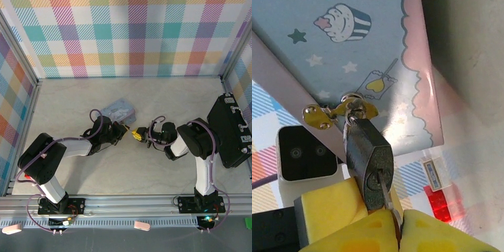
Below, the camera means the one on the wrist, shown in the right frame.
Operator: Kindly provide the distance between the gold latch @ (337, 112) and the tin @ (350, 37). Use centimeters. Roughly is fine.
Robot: 4 cm
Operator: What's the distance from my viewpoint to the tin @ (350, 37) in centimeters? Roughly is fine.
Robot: 11 cm
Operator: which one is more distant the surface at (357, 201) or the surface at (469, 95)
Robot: the surface at (469, 95)
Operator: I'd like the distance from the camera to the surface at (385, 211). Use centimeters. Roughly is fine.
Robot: 9 cm
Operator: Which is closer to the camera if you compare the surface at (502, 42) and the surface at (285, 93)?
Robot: the surface at (502, 42)
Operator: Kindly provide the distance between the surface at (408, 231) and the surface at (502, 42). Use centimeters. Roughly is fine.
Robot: 8 cm
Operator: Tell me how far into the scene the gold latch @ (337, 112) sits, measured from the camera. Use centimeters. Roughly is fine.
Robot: 14 cm
